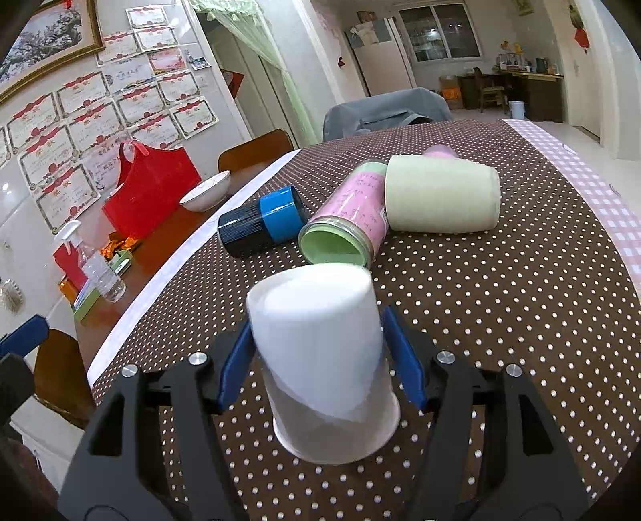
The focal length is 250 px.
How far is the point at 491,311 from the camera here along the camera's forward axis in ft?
0.475

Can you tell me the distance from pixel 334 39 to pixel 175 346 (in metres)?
3.205

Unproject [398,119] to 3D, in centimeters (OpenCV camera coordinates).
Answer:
(28.0, -46.9, 77.8)

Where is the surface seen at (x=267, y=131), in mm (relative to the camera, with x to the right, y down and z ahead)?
(-540, -1187, 2252)

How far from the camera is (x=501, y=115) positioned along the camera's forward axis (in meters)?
2.611

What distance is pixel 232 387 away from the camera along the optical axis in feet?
0.233

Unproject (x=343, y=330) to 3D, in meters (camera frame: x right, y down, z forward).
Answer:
(0.008, 0.027, 0.080)

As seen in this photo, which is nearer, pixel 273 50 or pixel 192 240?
pixel 192 240

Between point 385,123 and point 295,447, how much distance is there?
937 mm

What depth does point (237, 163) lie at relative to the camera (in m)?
1.052

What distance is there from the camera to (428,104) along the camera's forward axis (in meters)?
0.707

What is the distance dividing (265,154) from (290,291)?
102.1 cm

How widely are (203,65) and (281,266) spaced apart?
1.604 meters

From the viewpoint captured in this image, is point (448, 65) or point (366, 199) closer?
point (366, 199)

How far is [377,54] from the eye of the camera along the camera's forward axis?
8.906ft

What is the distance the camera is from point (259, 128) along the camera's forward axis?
87.76 inches

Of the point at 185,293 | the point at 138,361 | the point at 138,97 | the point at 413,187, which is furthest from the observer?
the point at 138,97

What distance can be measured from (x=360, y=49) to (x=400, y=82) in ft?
2.602

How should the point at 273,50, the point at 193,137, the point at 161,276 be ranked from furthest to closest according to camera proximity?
the point at 273,50, the point at 193,137, the point at 161,276

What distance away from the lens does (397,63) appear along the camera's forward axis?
2.713 meters

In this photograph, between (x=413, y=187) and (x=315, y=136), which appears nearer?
(x=413, y=187)

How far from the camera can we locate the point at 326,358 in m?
0.079

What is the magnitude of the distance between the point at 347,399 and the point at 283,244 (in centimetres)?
25.4
